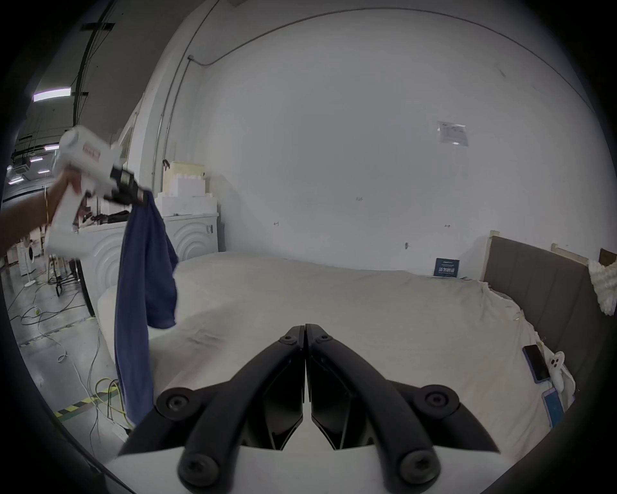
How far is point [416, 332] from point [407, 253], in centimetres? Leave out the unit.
72.0
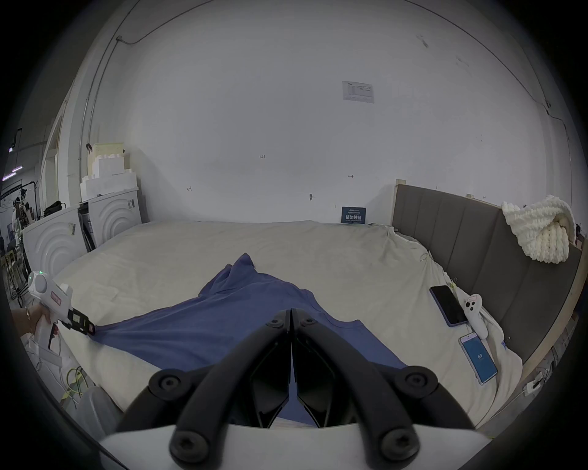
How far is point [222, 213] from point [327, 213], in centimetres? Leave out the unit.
79.6
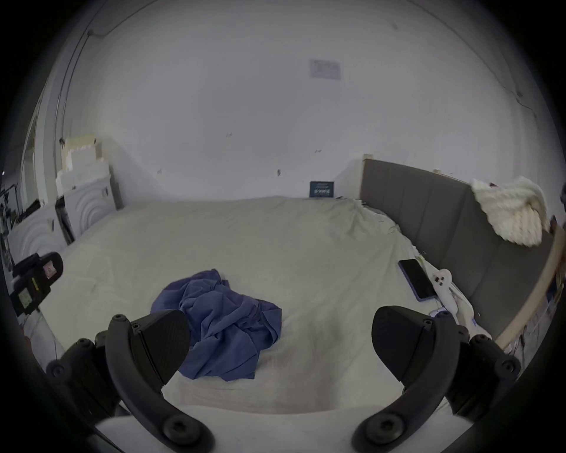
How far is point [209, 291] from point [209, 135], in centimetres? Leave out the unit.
110.1
